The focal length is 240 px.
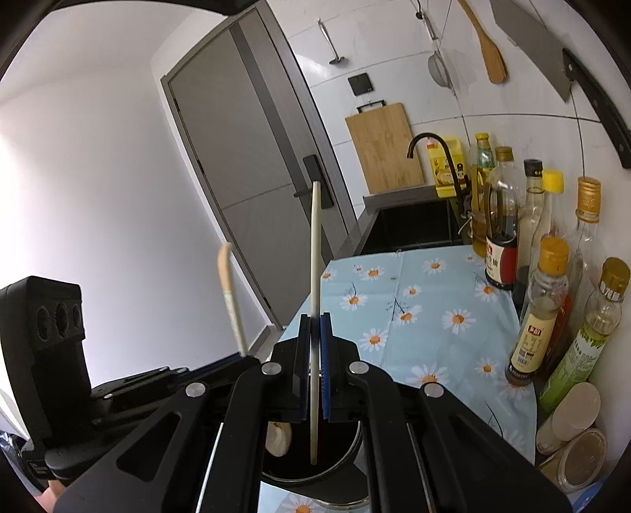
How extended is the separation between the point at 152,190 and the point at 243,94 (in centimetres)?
76.4

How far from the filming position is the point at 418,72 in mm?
671

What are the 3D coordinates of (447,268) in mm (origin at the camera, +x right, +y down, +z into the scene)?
(305, 15, 492)

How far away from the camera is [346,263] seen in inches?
26.96

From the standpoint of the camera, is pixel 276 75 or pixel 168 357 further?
pixel 168 357

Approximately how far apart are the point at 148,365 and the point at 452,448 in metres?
1.500

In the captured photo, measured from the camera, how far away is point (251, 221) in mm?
1461

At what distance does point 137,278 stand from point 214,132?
94.7 centimetres

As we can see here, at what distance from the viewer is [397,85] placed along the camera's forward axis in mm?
740

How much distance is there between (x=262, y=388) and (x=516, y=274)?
17.15 inches

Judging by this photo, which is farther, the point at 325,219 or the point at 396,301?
the point at 325,219

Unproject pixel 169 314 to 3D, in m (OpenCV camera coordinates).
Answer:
(-0.848, 0.310, 1.229)

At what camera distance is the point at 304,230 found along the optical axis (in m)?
1.345

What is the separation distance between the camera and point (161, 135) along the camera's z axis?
3.934 ft

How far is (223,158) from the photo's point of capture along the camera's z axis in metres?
1.284

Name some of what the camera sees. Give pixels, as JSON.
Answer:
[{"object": "single pale chopstick", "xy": [314, 253]}]

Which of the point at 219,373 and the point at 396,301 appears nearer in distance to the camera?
the point at 219,373

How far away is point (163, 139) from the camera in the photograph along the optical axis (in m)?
1.218
